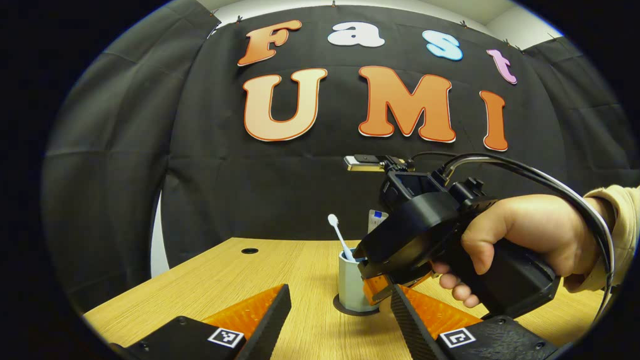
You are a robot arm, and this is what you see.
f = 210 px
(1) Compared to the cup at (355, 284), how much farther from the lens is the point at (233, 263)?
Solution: roughly 216 mm
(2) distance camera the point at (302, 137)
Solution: roughly 702 mm
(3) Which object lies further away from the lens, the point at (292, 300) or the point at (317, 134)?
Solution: the point at (317, 134)
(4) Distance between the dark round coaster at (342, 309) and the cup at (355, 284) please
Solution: roughly 66 mm
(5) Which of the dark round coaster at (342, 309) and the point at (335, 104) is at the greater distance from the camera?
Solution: the point at (335, 104)
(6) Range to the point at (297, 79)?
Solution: roughly 679 mm
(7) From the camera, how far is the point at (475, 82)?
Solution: roughly 620 mm
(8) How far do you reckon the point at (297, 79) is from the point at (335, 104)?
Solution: roughly 189 mm
